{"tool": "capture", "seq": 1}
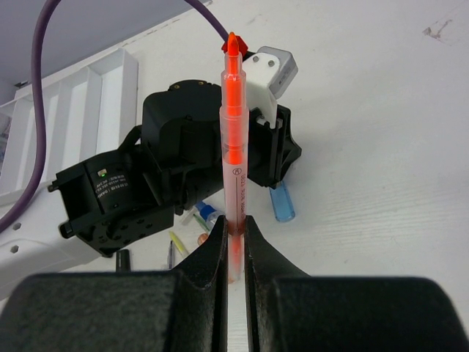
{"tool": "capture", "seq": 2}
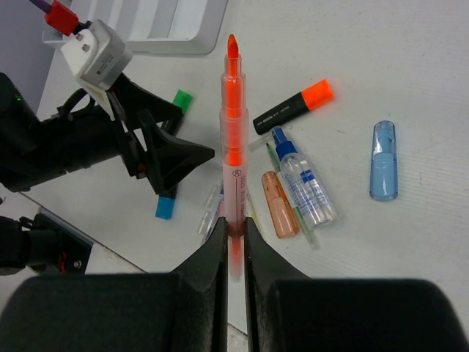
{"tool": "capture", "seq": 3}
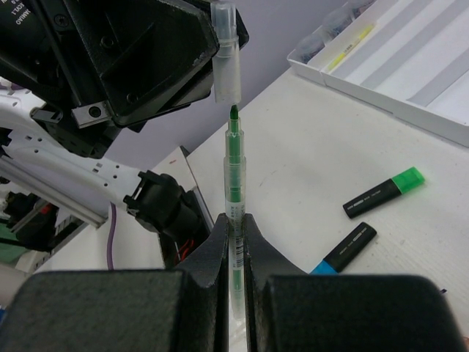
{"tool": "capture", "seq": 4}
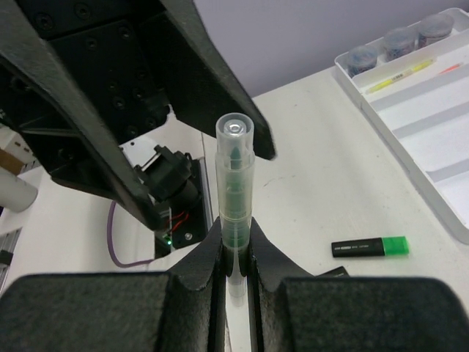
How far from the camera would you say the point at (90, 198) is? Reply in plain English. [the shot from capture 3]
It's roughly 745mm from the lens.

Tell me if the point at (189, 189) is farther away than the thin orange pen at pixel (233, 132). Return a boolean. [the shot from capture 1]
true

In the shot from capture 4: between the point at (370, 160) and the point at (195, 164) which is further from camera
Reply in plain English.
The point at (195, 164).

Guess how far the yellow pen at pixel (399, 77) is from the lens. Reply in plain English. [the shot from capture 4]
About 585mm from the camera.

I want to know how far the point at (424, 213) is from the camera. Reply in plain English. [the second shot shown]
That's 289mm.

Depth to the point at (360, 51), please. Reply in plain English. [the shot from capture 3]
I'd say 554mm.

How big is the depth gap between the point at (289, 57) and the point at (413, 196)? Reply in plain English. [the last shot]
by 240mm

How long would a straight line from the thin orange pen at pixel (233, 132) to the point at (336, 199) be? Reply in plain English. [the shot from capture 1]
I'd say 316mm.

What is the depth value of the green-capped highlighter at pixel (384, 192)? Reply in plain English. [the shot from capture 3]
About 376mm from the camera.

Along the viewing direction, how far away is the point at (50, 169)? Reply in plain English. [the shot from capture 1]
621mm.

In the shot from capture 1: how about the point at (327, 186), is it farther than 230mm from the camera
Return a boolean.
true

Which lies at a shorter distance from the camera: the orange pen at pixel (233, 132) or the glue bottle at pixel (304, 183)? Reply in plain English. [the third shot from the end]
That's the orange pen.

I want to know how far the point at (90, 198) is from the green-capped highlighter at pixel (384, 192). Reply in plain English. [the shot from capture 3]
approx 687mm

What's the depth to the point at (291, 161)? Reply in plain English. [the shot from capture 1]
Around 392mm.

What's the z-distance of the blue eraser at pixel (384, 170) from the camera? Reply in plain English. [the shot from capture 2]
299mm, roughly.

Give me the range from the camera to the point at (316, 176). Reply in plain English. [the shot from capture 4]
Its depth is about 533mm.

